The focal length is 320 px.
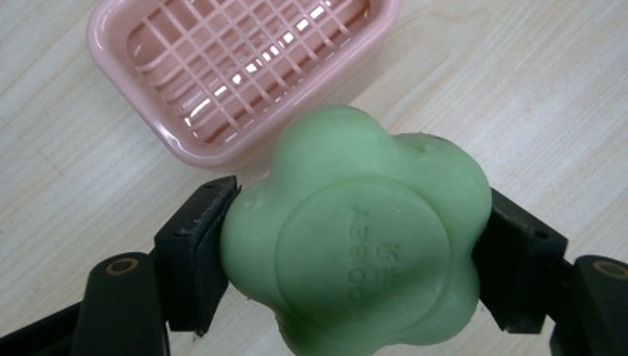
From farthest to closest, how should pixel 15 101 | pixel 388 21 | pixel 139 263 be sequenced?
1. pixel 15 101
2. pixel 388 21
3. pixel 139 263

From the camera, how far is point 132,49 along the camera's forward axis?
14.4 centimetres

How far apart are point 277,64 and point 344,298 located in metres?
0.121

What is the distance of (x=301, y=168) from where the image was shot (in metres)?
0.065

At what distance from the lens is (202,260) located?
7.0 centimetres

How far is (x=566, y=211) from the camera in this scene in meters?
0.180

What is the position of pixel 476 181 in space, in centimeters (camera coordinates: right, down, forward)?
(3.5, 0.1, 6.9)

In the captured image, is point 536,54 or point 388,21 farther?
point 536,54

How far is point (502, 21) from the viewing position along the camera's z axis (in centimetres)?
17.4

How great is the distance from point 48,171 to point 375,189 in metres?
0.176

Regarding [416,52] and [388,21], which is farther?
[416,52]

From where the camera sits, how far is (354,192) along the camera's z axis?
0.212ft

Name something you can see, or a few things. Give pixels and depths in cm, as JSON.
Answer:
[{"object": "pink soap dish", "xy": [239, 67], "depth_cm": 15.4}, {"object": "green soap bar", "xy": [356, 239], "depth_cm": 6.7}]

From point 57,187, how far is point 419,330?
0.593 feet

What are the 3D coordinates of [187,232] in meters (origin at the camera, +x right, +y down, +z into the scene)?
(-0.026, 0.011, 0.066)

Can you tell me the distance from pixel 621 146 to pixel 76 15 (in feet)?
0.987

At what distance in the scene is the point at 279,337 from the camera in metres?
0.172

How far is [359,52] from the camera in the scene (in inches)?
5.39
